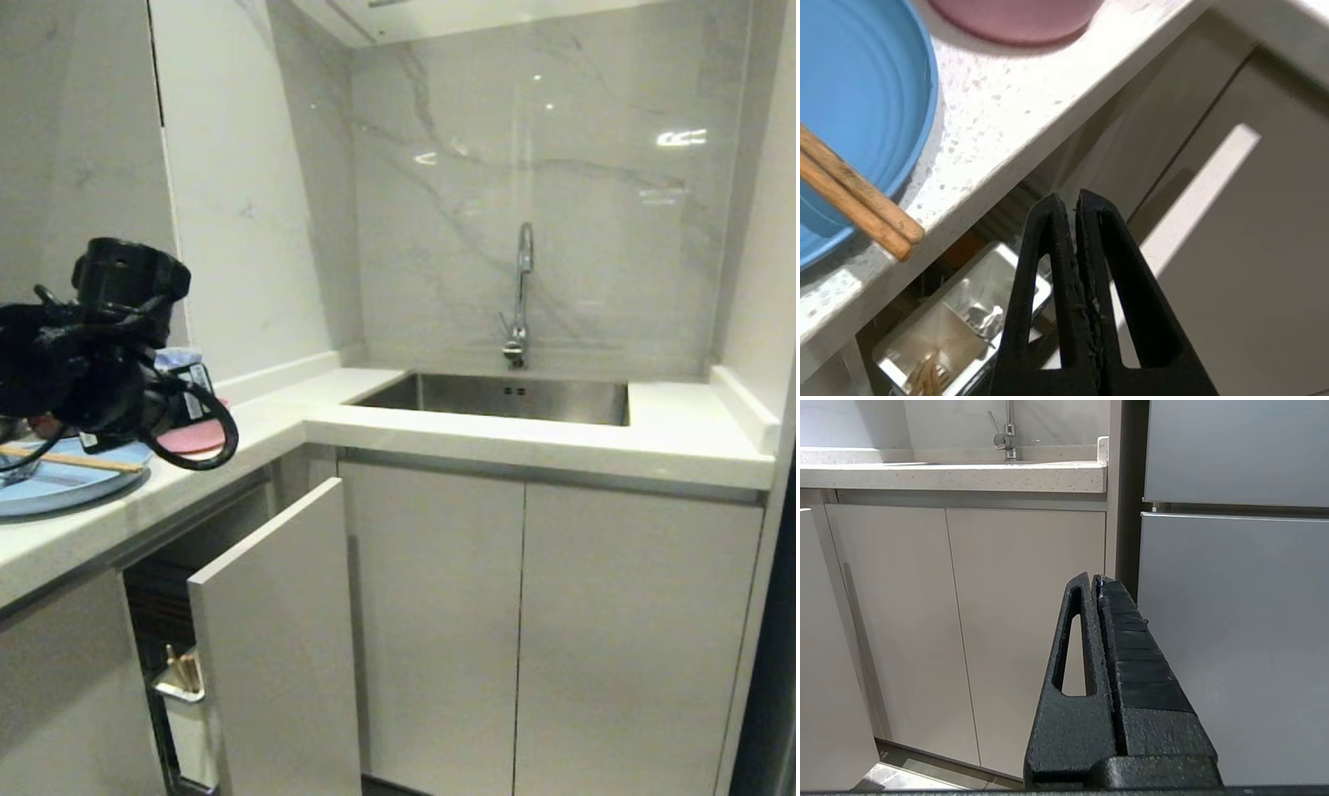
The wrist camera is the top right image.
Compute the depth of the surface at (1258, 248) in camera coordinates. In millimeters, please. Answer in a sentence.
Relative to the camera, the surface at (1258, 248) sits at a depth of 571 mm.
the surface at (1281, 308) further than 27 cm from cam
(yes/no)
yes
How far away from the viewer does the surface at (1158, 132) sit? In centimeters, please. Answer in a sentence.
The range from the camera to the surface at (1158, 132) is 55 cm.
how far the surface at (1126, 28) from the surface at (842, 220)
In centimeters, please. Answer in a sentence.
A straight line from the surface at (1126, 28) to the surface at (842, 220) would be 23 cm long.
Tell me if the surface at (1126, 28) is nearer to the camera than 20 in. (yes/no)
yes
